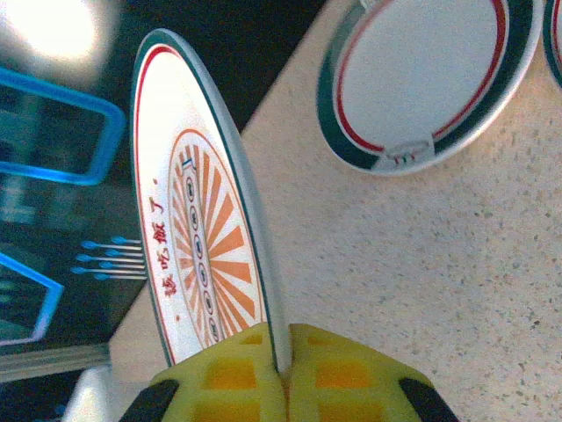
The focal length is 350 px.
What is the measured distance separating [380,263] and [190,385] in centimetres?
24.1

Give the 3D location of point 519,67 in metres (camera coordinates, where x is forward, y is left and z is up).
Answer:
(0.203, -0.141, 0.088)

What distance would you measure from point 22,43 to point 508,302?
43.6 cm

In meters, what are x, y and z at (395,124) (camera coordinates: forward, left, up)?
(0.281, -0.093, 0.074)

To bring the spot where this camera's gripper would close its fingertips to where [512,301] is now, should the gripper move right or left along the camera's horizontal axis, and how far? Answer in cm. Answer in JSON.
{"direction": "right", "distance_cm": 14.0}

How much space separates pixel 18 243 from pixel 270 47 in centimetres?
44.0

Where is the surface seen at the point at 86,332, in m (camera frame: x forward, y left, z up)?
(0.752, 0.432, -0.261)

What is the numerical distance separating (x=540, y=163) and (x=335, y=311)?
19.2cm

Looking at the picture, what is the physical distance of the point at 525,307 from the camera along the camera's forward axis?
8.00 inches

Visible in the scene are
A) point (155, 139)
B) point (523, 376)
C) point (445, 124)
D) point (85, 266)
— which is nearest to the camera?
point (155, 139)

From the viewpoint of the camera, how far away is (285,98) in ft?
1.312

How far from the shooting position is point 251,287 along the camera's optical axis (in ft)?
0.398

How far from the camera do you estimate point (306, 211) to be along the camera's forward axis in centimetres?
35.5

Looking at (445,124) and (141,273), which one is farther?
(141,273)

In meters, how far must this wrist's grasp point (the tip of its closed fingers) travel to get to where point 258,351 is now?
0.021

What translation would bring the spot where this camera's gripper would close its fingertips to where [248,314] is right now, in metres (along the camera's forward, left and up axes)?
(0.032, 0.013, -0.002)

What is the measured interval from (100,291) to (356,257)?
54.5 cm

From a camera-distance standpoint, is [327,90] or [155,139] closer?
[155,139]

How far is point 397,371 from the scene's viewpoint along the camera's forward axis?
65 millimetres

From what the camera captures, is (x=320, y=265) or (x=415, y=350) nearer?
(x=415, y=350)

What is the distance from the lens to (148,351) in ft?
2.040

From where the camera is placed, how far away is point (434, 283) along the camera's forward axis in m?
0.247

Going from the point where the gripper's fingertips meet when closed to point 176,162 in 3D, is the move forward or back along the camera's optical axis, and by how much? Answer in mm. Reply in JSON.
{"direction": "forward", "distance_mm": 74}

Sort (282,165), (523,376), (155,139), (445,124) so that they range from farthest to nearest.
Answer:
(282,165) > (445,124) > (523,376) > (155,139)

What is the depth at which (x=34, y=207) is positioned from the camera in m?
0.445

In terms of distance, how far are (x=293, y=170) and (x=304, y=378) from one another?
0.322 metres

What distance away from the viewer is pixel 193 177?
154 millimetres
